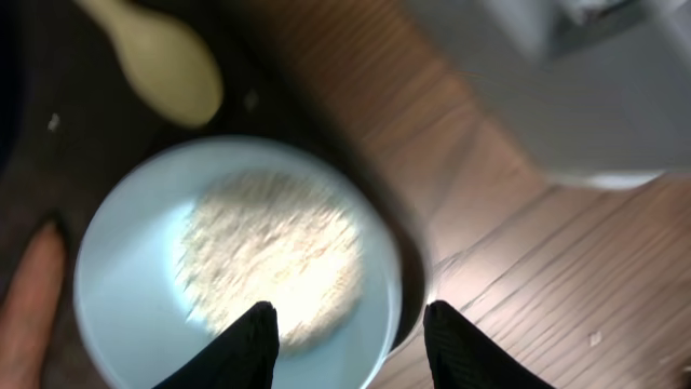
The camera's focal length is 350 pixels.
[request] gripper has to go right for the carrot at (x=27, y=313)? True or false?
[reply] False.
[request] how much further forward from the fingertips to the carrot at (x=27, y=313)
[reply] Estimated 56 millimetres.
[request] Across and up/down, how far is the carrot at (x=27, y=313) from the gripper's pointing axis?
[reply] It's 156 millimetres to the left and 55 millimetres down in the gripper's frame.
